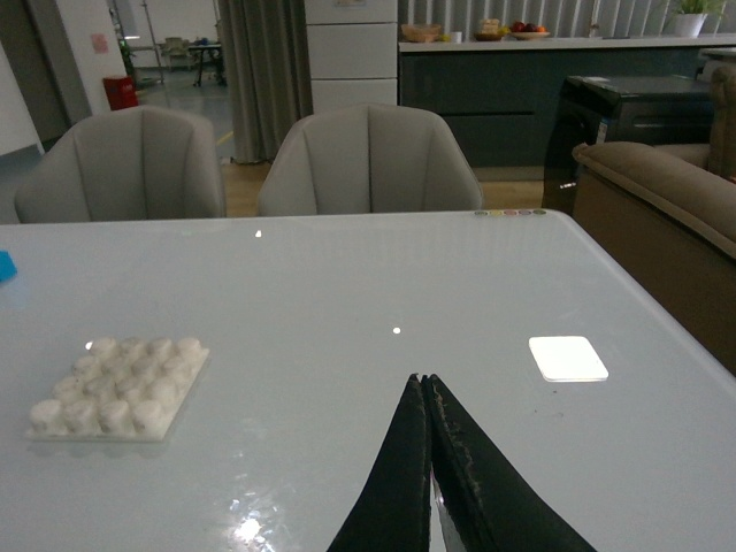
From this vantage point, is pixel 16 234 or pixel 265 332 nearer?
pixel 265 332

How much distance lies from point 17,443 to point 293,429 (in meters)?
0.252

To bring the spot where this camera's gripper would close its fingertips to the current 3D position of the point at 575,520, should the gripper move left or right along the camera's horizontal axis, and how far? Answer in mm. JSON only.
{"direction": "right", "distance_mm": 152}

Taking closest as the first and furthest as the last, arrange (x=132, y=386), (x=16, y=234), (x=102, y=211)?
(x=132, y=386) → (x=16, y=234) → (x=102, y=211)

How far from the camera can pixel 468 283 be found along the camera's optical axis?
0.663 m

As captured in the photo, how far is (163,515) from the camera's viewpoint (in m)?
0.357

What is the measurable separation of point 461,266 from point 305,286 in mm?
241

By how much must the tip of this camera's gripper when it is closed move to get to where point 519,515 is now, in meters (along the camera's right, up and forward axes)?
(0.013, -0.009, -0.039)

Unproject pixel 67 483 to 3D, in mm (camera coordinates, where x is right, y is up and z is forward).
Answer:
(-254, -170, 381)

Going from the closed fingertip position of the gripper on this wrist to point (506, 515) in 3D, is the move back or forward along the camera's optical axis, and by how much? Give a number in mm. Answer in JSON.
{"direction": "back", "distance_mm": 39}

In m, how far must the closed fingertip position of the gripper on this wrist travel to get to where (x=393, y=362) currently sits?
0.419

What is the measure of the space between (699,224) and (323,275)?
0.974 m

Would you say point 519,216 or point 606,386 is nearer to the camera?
point 606,386

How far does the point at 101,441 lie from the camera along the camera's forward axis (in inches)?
16.35

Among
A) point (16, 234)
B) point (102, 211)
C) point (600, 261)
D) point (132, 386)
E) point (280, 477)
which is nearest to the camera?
point (280, 477)

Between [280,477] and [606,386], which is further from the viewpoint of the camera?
[606,386]

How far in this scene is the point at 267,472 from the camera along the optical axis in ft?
1.276

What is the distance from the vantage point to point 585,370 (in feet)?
1.627

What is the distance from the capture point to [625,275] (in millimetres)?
675

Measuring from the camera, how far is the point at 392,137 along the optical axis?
1.006 m

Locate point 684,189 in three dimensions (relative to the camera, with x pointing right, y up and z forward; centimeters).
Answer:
(82.4, 24.2, 118.4)

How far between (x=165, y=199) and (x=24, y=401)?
2.093ft

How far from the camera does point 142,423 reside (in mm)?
406

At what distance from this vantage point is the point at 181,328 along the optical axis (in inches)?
22.58

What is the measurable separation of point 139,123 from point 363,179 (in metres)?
0.513

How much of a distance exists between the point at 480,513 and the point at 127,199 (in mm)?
1149

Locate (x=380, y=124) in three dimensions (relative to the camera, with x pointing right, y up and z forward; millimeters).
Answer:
(24, 346, 1008)
